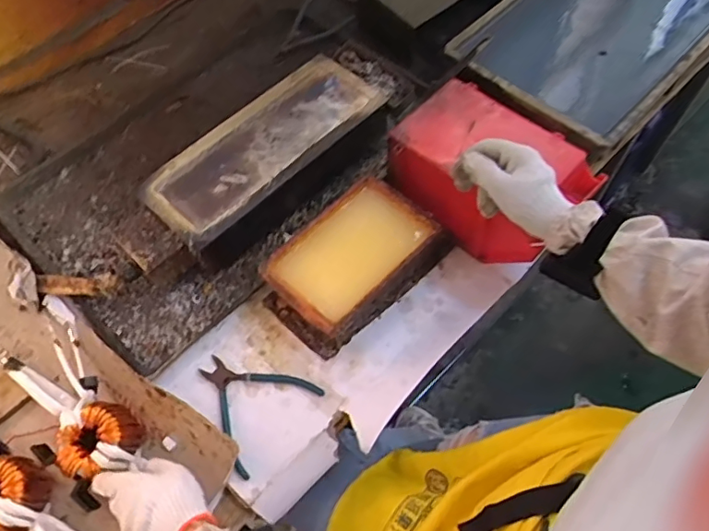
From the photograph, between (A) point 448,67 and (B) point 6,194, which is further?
(A) point 448,67

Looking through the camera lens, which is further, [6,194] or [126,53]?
[126,53]

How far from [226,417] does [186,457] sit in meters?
0.062

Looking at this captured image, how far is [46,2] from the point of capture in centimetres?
94.4

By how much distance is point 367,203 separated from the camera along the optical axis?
0.693 metres

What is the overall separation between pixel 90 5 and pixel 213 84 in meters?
0.356

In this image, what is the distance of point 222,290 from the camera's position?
723 mm

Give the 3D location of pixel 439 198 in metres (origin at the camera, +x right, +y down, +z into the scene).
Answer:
(0.110, -0.086, 0.701)

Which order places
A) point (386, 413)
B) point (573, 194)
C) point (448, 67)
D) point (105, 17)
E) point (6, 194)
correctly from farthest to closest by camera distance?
point (105, 17) > point (448, 67) > point (6, 194) > point (573, 194) > point (386, 413)

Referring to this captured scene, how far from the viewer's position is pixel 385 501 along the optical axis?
632 millimetres

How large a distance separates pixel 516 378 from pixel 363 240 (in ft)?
3.475

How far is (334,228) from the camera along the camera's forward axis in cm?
68.0

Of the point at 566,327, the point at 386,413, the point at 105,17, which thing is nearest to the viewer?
the point at 386,413

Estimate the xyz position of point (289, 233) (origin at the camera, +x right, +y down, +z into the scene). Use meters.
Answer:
(-0.092, -0.045, 0.772)

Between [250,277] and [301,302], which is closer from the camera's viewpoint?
[301,302]

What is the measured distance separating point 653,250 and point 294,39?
28.44 inches

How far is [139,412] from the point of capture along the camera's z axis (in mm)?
657

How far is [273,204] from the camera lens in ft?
2.558

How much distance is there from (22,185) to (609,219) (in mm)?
792

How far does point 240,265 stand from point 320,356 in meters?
0.173

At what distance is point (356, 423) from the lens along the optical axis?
2.056ft

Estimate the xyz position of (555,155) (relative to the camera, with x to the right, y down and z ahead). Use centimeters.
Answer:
(25.6, -14.1, 69.5)

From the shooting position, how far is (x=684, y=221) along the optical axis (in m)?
1.776
